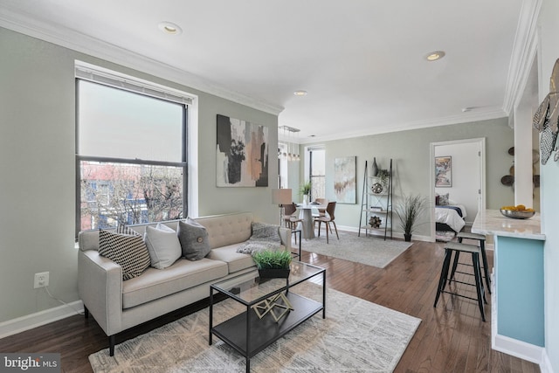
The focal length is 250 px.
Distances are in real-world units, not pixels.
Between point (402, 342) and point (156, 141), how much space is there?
333 centimetres

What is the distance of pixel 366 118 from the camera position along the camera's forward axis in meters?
5.30

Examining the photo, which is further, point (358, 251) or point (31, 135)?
point (358, 251)

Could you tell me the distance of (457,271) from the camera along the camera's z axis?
3654mm

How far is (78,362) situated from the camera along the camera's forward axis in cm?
177

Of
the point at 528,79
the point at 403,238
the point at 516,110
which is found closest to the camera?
the point at 528,79

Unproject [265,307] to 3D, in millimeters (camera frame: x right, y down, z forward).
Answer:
(-124, 1035, 2188)

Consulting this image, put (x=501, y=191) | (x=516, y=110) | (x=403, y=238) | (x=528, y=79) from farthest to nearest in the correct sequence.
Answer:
(x=403, y=238) → (x=501, y=191) → (x=516, y=110) → (x=528, y=79)

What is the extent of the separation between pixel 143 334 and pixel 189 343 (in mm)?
437

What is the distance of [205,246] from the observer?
9.07ft

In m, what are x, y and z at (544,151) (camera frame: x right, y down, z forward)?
(1.70, -0.22, 1.64)

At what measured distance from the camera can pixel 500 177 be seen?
15.4 ft

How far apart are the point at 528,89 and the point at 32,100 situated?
5032 millimetres

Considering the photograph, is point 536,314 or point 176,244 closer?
point 536,314

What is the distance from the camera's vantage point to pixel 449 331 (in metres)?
2.18

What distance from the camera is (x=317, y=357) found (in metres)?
1.83

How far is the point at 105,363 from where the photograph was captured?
1.74 metres

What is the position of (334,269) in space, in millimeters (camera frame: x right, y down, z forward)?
(814, 1218, 3742)

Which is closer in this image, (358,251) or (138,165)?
(138,165)

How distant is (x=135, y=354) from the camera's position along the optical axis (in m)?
1.84

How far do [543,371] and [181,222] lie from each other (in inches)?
123

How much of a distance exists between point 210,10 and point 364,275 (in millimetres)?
3485

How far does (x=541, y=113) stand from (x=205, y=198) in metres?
3.34
